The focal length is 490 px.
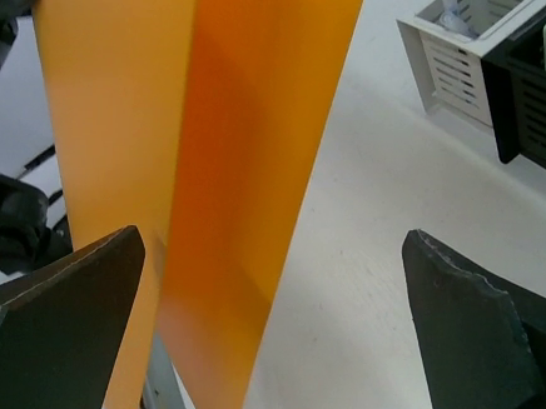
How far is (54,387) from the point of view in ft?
0.327

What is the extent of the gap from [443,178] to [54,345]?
438mm

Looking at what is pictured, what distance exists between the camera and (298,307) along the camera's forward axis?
0.467 meters

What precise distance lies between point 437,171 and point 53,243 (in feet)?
1.506

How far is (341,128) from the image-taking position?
0.588m

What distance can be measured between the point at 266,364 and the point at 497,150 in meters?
0.300

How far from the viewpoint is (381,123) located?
56.1 centimetres

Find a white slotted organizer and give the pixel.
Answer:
(468,28)

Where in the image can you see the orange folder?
(232,116)

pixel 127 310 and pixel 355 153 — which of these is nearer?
pixel 127 310

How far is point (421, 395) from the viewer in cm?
37.2

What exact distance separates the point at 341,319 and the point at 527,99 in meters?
0.240

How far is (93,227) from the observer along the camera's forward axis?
0.888 ft

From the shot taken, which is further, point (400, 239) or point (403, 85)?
point (403, 85)

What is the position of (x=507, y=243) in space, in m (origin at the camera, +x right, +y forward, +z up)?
(0.200, 0.410, -0.033)

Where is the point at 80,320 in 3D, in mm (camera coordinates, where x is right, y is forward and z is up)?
(-42, 111, -26)

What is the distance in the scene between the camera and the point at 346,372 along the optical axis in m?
0.409

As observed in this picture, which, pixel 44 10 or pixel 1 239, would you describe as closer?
pixel 44 10

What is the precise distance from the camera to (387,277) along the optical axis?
0.443m
